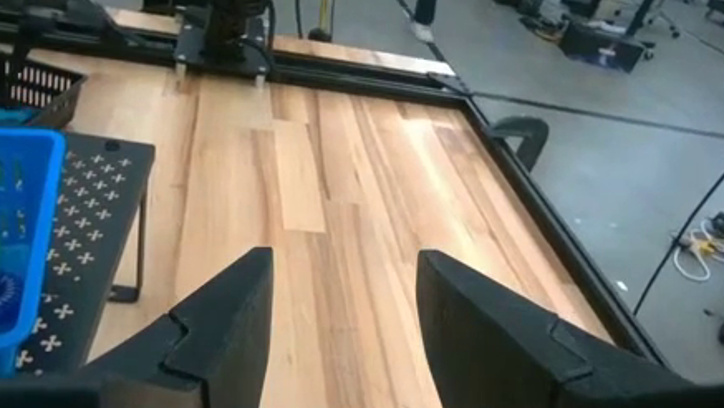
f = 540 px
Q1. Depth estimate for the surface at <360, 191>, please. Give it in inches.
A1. I'd say 23.4 in.

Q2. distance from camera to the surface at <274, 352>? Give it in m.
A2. It's about 0.398 m away.

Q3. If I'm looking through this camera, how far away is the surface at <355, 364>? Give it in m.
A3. The surface at <355, 364> sits about 0.412 m away.

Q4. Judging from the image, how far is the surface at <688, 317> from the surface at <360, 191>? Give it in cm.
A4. Roughly 190.5 cm.

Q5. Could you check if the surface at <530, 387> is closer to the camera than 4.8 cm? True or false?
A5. false

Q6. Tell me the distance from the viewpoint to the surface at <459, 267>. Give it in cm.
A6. It's roughly 9.8 cm from the lens.

